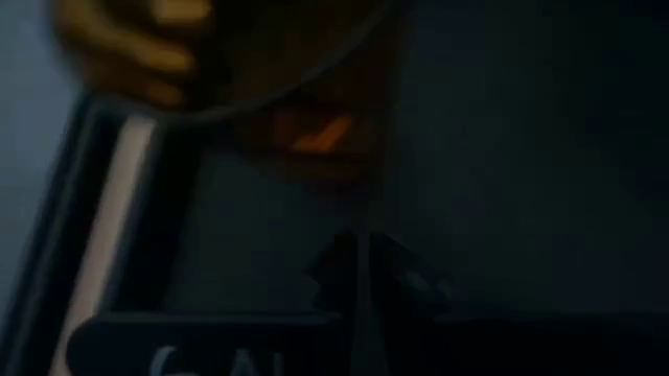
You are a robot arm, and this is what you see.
1. Given 10 cm, is the point at (513, 45) nearer the camera than that? True or false?
False.
2. Given 33 cm, is the point at (213, 212) nearer the camera than that? True or false?
True.
3. Given 6 cm, is the point at (561, 103) nearer the camera than that? True or false?
False.
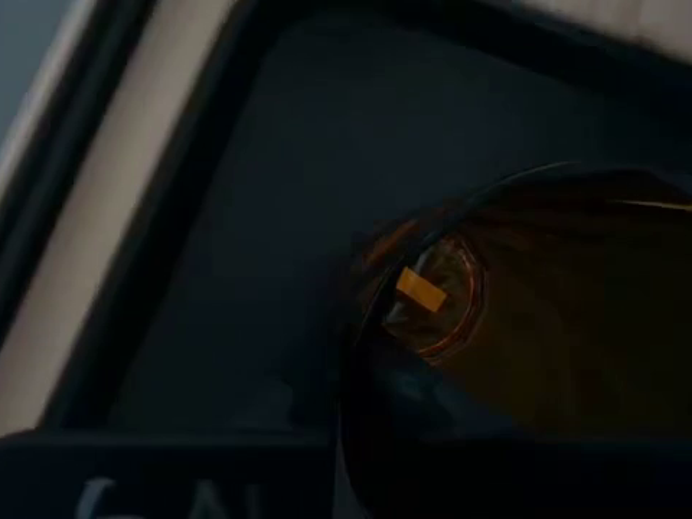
4. Given 15 cm, is the point at (624, 74) nearer the camera than that? True or false?
False.
5. Given 8.6 cm, is the point at (71, 325) nearer the camera than that? True or false?
False.
6. Given 10 cm, is the point at (235, 283) nearer the camera than that? True or false?
False.
